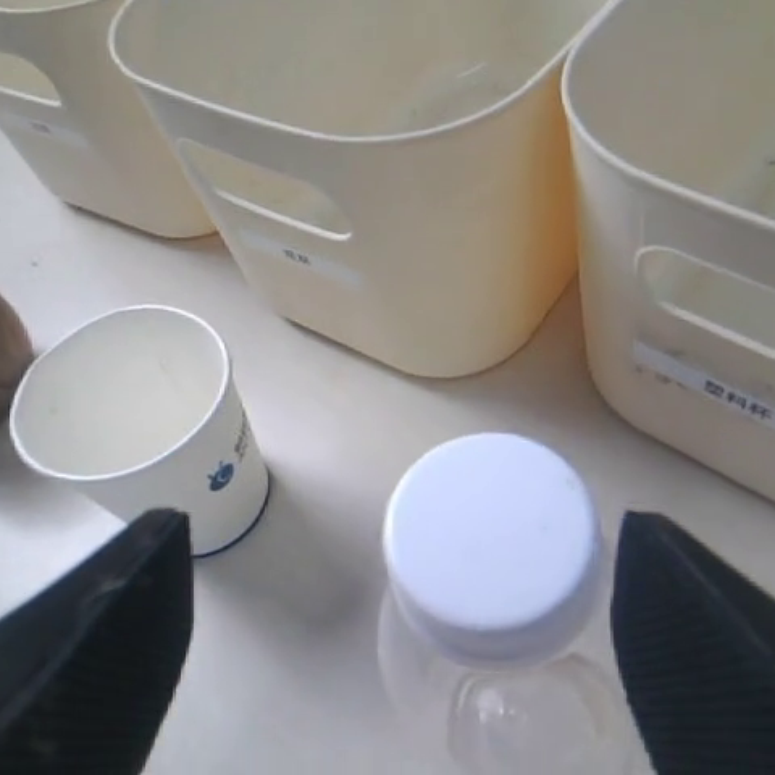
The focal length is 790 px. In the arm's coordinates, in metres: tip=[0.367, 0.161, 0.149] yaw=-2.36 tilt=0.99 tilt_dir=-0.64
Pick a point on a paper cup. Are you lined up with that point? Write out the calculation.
Paper cup: at (141, 420)
Going straight down, the gripper lands at: (427, 602)
Error right in the image ≈ -0.139 m
Error up in the image ≈ 0.123 m
Image right, in the arm's axes = (cos(yaw), sin(yaw)) = (cos(-2.36), sin(-2.36)) = (-0.710, -0.704)
Image up, in the arm's axes = (-sin(yaw), cos(yaw)) = (0.704, -0.710)
Move = error right · image right + error up · image up = -0.139 · (-0.710, -0.704) + 0.123 · (0.704, -0.710) = (0.185, 0.011) m
New position = tip + move = (0.367, 0.161) + (0.185, 0.011) = (0.552, 0.172) m
Length of the move = √(0.185² + 0.011²) = 0.185 m
Lined up (within 0.02 m)? 0.185 ≥ 0.02, so no
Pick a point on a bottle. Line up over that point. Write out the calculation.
Bottle: at (494, 551)
Going straight down, the gripper lands at: (427, 602)
Error right in the image ≈ 0.012 m
Error up in the image ≈ 0.008 m
Image right, in the arm's axes = (cos(yaw), sin(yaw)) = (cos(-2.36), sin(-2.36)) = (-0.710, -0.704)
Image up, in the arm's axes = (-sin(yaw), cos(yaw)) = (0.704, -0.710)
Move = error right · image right + error up · image up = 0.012 · (-0.710, -0.704) + 0.008 · (0.704, -0.710) = (-0.003, -0.014) m
New position = tip + move = (0.367, 0.161) + (-0.003, -0.014) = (0.364, 0.147) m
Length of the move = √((-0.003)² + (-0.014)²) = 0.014 m
Already lined up (within 0.02 m)? 0.014 < 0.02, so yes
